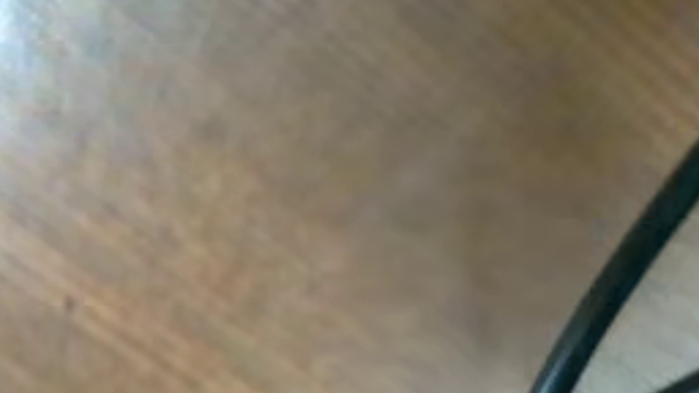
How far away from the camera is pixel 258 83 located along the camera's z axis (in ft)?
0.386

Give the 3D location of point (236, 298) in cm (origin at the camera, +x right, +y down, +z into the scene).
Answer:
(-1.6, 1.5, 13.1)

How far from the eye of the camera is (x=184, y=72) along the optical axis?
0.394 ft

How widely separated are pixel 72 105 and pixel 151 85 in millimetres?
12

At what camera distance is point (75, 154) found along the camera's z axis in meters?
0.130

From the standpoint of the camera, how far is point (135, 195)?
0.426 ft

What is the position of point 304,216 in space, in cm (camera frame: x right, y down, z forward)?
(-0.6, 0.3, 12.3)

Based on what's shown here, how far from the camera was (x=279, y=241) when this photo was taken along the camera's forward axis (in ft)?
0.412

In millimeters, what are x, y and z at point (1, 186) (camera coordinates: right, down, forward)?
(-48, -1, 136)

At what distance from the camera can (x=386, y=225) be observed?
0.120 m

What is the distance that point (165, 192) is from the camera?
12.8 centimetres

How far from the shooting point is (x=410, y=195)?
11.7cm

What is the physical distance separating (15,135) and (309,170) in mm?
42

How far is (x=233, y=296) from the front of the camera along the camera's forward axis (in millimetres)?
131
